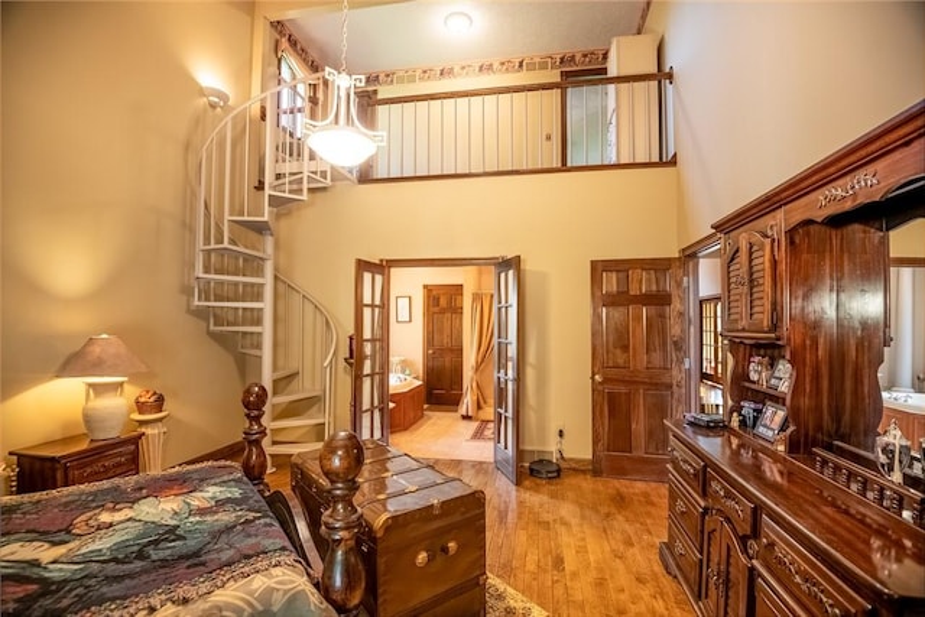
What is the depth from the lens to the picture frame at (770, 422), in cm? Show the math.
Opposite edges: (779, 405), (764, 439)
Real size across the view ~ 17.4 cm
Size in pixels = sqrt((779 - 764)**2 + (439 - 405)**2) = 37 px
Focal length ~ 420 px
Depth = focal length * real size / size in pixels = 420 * 17.4 / 37 = 197.5 cm
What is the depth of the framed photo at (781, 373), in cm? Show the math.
Opposite edges: (787, 359), (776, 390)
Real size across the view ~ 15.7 cm
Size in pixels = sqrt((787 - 776)**2 + (390 - 359)**2) = 33 px
Depth = focal length * real size / size in pixels = 420 * 15.7 / 33 = 199.8 cm
